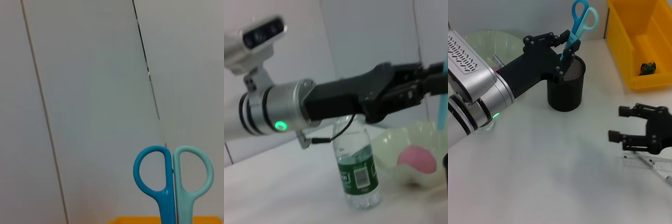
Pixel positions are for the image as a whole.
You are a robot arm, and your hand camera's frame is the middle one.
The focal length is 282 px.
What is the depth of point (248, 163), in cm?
78.9
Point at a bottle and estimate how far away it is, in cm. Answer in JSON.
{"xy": [357, 168], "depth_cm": 43.6}
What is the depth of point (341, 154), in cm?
43.8
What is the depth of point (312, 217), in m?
0.469
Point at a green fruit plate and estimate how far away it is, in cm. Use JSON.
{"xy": [396, 140], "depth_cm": 59.7}
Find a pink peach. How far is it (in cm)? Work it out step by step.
Location: (417, 160)
Endpoints: (401, 152), (436, 165)
Size in the image = sqrt((436 - 401)^2 + (165 - 152)^2) = 37 px
Physical size ≈ 6.0 cm
Depth = focal length * physical size / size in the image = 282 * 6.0 / 37 = 45.7 cm
